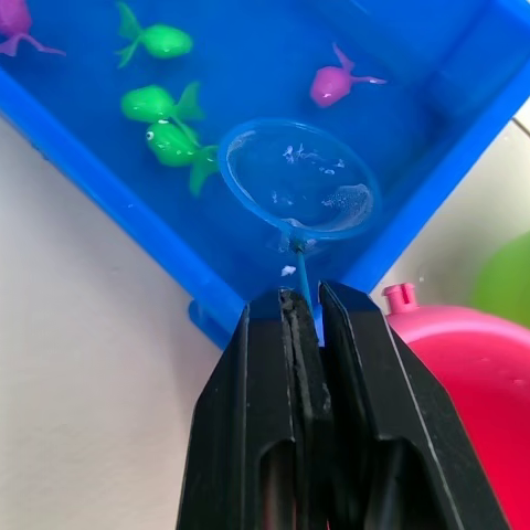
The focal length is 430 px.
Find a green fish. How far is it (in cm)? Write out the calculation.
Pixel: (163, 41)
Endpoints: (120, 35), (190, 36)
Size in pixels = √((190 − 120)² + (36 − 35)²) = 70 px
Physical size ≈ 3.5 cm
Depth = focal length × physical size ÷ size in pixels = 430 × 3.5 ÷ 70 = 21.5 cm
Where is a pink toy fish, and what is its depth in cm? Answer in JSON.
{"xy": [334, 82], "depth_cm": 22.5}
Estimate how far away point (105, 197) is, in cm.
13.7
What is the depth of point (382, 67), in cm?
24.5
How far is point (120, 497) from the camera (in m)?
0.180
